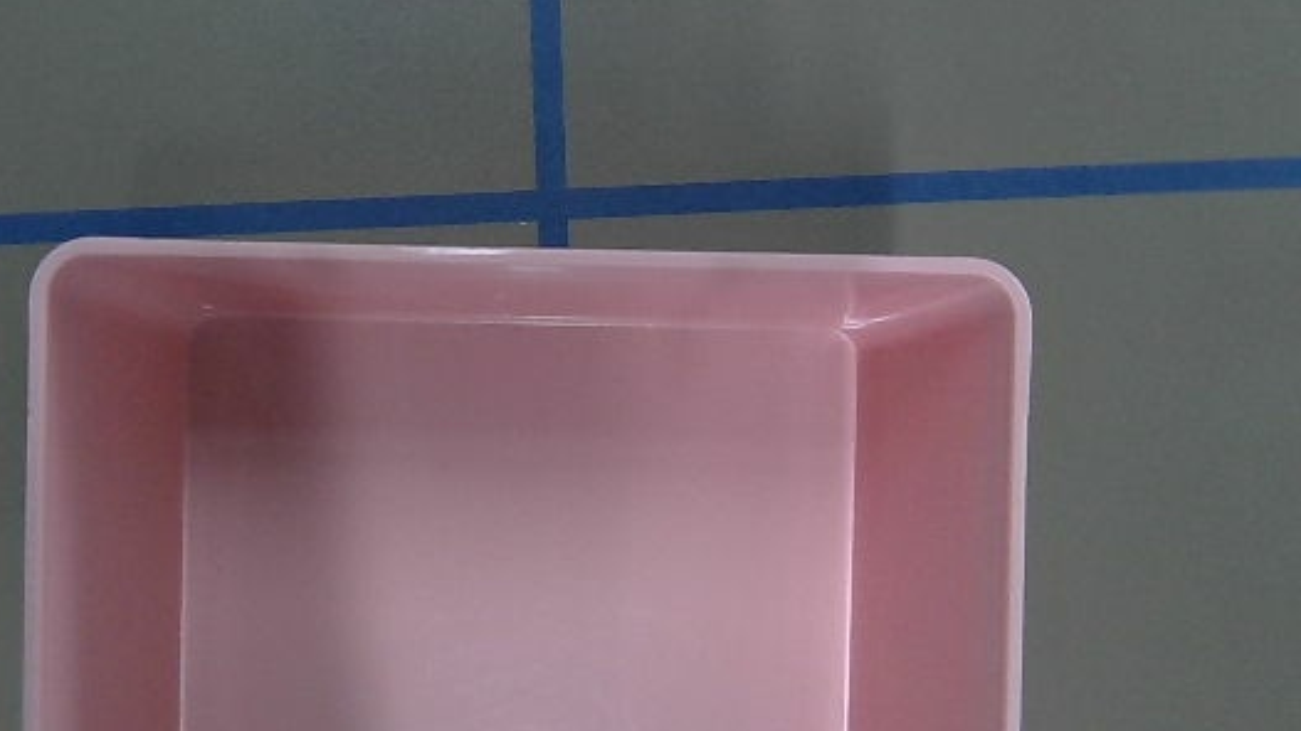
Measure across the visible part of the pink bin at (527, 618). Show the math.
True span ~ 24.6 cm
Opposite edges: (30, 626), (1017, 638)
Span in pixels = sqrt((1017 - 30)**2 + (638 - 626)**2) = 987 px
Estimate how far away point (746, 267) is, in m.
0.280
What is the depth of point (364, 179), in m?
0.382
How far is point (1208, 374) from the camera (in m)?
0.387
